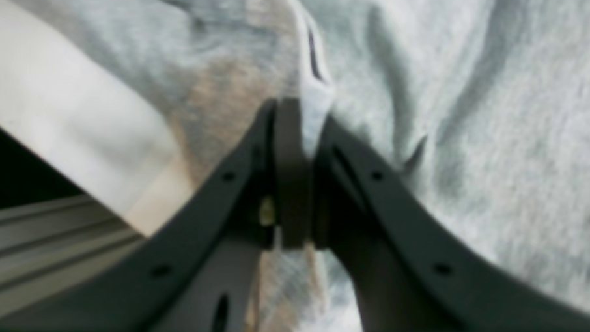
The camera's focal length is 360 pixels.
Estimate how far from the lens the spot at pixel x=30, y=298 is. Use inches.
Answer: 9.7 inches
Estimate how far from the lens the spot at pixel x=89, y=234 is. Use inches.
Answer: 10.9 inches
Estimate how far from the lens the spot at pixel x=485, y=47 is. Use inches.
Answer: 5.7 inches
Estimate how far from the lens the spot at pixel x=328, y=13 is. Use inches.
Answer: 6.4 inches
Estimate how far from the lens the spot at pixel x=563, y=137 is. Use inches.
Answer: 5.5 inches
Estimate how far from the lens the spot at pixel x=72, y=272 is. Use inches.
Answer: 10.6 inches
